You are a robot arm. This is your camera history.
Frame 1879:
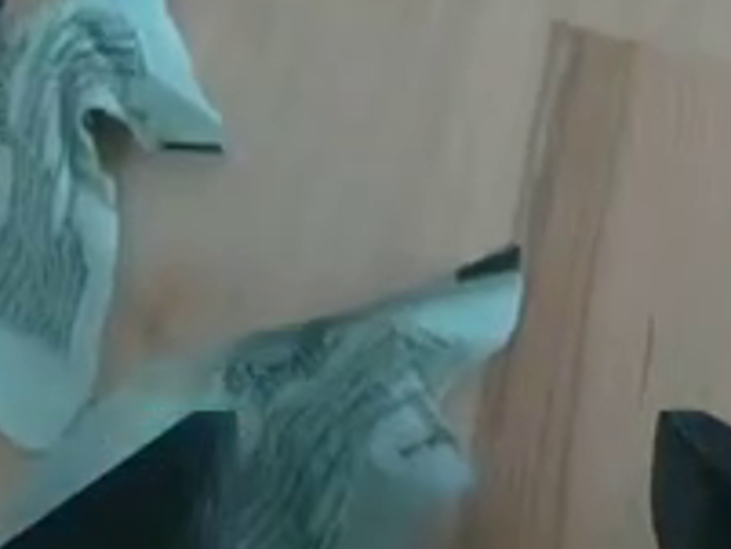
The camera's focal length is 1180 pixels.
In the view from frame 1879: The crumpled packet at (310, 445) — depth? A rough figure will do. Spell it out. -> One hundred thirteen millimetres
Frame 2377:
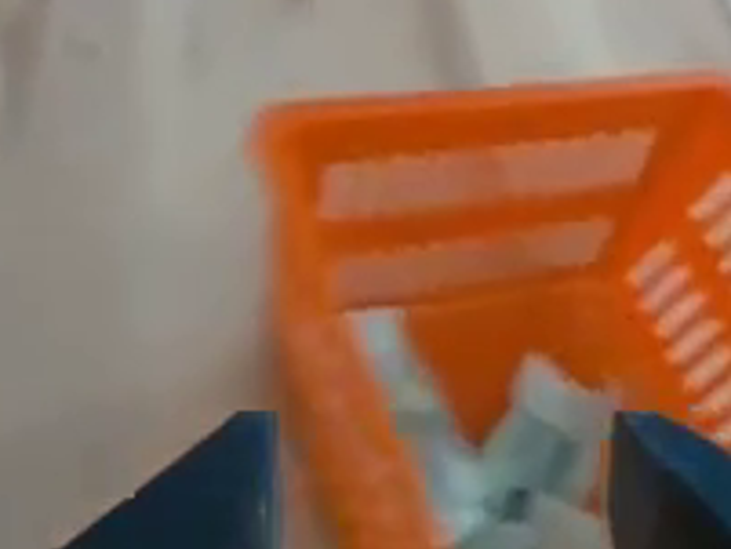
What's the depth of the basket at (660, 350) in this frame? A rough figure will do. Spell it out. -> Two hundred sixty-seven millimetres
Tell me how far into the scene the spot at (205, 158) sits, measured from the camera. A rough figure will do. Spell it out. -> Two hundred seventy millimetres
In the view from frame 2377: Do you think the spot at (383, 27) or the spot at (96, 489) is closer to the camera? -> The spot at (96, 489)
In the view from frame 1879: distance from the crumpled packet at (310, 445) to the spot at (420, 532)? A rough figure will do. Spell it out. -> Fifteen millimetres
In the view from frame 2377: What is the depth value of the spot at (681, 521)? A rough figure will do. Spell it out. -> Ninety-three millimetres
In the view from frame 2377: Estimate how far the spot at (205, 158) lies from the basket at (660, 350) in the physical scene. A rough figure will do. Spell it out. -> One hundred eleven millimetres
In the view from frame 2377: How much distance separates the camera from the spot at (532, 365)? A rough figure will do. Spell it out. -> Two hundred fifty-three millimetres
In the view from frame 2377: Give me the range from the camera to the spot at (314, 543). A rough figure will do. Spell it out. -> Two hundred twenty-three millimetres
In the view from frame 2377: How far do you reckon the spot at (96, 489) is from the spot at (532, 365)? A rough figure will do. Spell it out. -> Ninety-four millimetres
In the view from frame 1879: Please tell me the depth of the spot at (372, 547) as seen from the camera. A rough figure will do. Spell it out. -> One hundred eleven millimetres
